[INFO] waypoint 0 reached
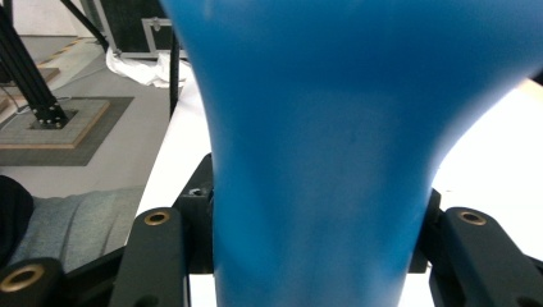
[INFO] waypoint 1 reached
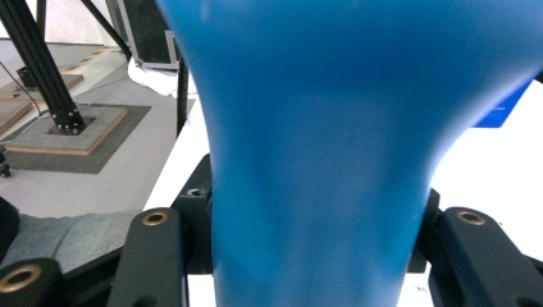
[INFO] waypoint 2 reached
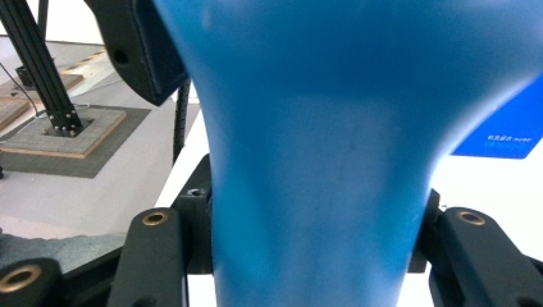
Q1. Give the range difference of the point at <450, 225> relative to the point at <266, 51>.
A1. 2.8 centimetres.

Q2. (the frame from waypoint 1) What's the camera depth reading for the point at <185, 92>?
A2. 31.9 centimetres.

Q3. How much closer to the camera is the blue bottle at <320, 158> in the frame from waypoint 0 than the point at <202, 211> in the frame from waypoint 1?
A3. 2.5 centimetres.

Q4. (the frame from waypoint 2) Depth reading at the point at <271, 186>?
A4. 5.6 centimetres.

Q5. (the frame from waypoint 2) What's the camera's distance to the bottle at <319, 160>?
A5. 5.1 centimetres.

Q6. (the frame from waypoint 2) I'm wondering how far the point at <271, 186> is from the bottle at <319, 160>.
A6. 1.1 centimetres.

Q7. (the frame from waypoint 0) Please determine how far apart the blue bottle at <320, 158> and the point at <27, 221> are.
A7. 42.2 centimetres.

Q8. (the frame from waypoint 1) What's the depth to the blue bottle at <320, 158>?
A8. 5.3 centimetres.

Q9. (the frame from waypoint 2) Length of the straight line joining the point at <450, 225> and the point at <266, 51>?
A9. 6.2 centimetres.

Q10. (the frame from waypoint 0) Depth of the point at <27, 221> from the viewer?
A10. 33.4 centimetres.

